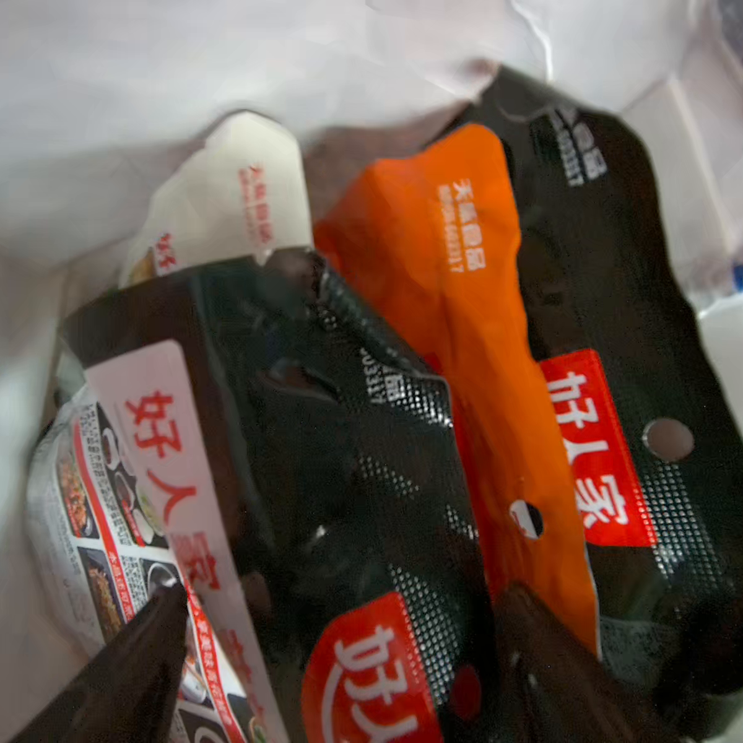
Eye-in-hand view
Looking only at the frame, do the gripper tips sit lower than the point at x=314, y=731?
No.
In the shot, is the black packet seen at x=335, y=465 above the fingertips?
Yes.
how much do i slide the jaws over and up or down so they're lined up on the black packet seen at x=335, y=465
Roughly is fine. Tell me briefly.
You'd go 0.00 m to the left and 0.04 m up.
